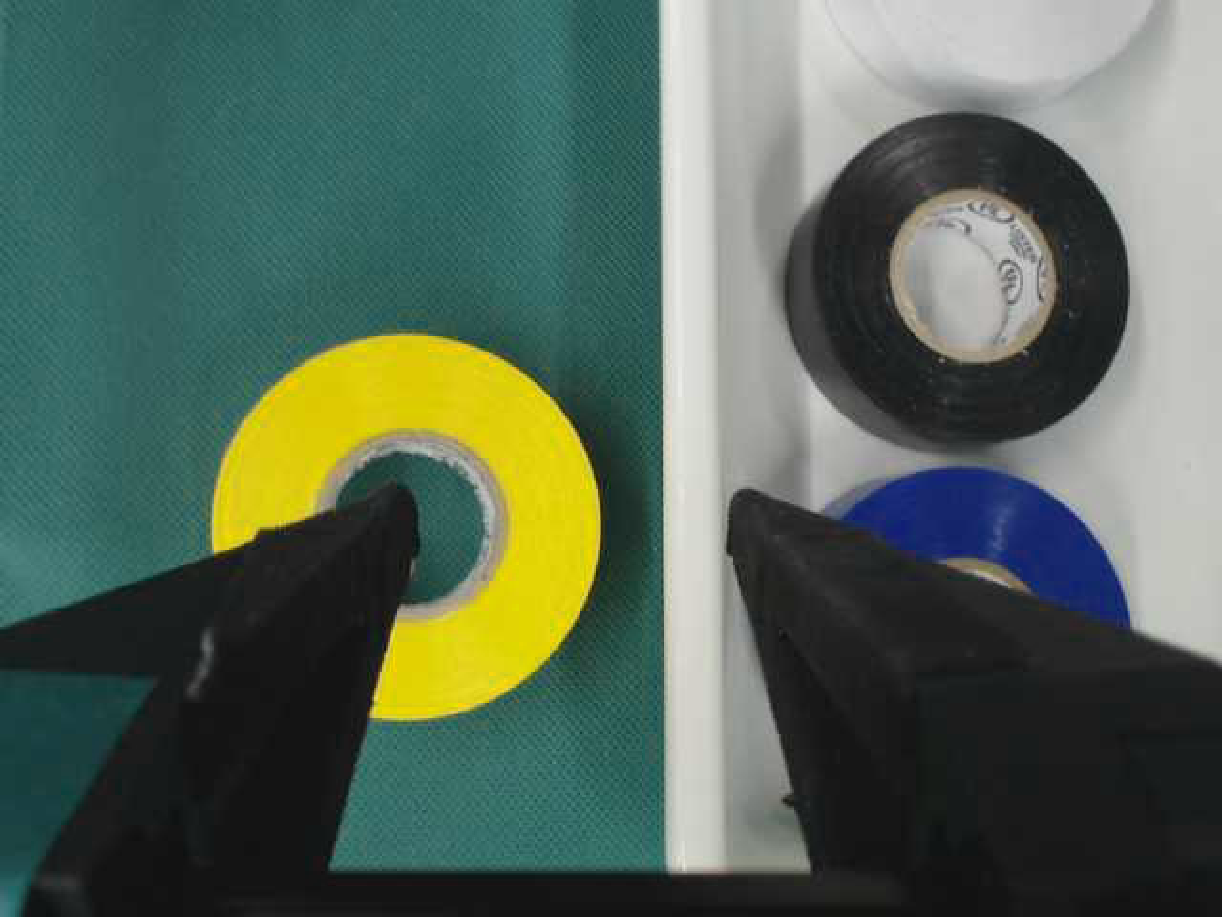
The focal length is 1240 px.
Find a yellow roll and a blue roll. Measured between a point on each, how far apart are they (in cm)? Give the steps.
Yellow roll: pixel (543, 524), depth ≈ 24.4 cm
Blue roll: pixel (993, 537), depth ≈ 25.7 cm
Offset in the image plane ≈ 9.3 cm
Depth offset = 25.7 - 24.4 = 1.3 cm
Distance = √(offset in the image plane² + depth offset²) = √(9.3² + 1.3²) = 9.4 cm
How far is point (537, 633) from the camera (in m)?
0.24
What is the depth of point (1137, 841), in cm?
7.9
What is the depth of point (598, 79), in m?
0.27
